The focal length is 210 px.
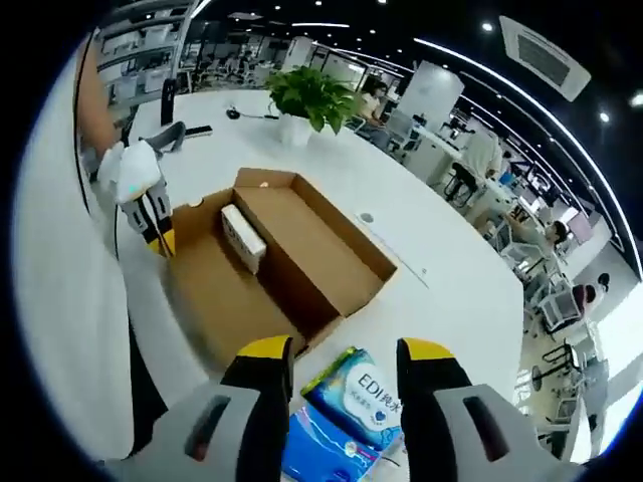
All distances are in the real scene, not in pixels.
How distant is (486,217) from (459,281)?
233.8cm

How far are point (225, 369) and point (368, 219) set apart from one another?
1.599ft

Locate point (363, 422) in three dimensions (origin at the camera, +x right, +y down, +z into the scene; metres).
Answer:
(0.031, 0.215, 0.191)

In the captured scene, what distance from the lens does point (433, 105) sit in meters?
4.113

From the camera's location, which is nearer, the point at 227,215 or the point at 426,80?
the point at 227,215

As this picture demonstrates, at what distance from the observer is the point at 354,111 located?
2.114 ft

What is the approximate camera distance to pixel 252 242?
0.307 m

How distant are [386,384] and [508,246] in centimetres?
235.2

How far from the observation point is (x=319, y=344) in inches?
12.11

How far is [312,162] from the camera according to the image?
27.12 inches

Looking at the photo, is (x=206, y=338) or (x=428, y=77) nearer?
(x=206, y=338)

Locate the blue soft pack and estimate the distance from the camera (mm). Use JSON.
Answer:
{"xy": [347, 407], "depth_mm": 202}

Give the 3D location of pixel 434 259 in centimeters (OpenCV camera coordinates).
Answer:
(28.0, 4.0, 57.2)

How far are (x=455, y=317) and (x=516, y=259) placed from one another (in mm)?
2195

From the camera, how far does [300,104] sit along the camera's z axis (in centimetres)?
58.6

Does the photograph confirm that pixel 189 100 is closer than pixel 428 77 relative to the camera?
Yes

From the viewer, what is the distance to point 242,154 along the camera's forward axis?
0.581 meters

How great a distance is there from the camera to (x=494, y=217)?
6.921 feet
